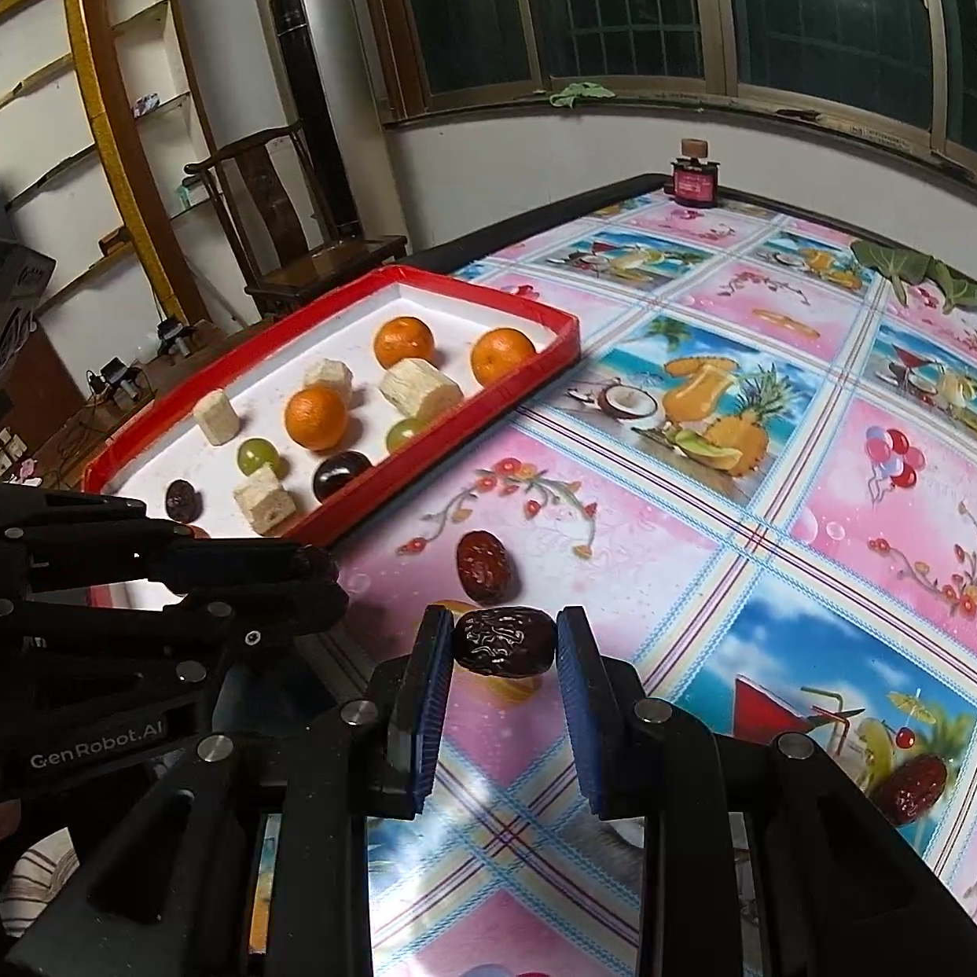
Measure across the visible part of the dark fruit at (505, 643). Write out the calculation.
Real size ≈ 1.8 cm
Edges: (505, 607), (505, 677)
Size in pixels = 677 - 607 = 70 px
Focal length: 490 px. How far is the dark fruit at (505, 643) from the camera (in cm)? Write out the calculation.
Depth = focal length · real size / size in pixels = 490 · 1.8 / 70 = 12.6 cm
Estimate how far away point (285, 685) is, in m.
0.168
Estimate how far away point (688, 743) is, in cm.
6.6
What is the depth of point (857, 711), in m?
0.126
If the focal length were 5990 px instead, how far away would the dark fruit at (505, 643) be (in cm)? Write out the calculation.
Depth = focal length · real size / size in pixels = 5990 · 1.8 / 70 = 154.0 cm
